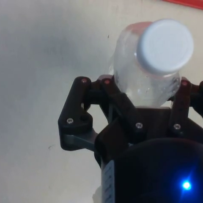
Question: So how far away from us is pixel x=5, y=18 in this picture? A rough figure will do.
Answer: Approx. 37 cm.

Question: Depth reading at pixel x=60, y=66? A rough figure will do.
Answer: Approx. 42 cm.

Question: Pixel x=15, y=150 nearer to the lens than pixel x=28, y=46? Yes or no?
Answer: No.

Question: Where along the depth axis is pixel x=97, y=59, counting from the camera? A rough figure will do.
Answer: Approx. 42 cm.

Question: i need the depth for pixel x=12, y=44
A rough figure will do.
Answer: Approx. 39 cm.

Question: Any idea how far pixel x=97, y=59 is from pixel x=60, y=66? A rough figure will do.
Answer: Approx. 6 cm.

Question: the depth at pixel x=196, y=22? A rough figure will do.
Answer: Approx. 41 cm.

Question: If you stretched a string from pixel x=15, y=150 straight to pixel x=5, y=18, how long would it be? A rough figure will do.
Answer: Approx. 26 cm.

